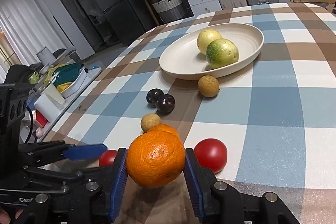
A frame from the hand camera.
The camera depth at the orange near (154, 160) is 10.0 cm.
The width of the orange near (154, 160) is 4.0 cm.
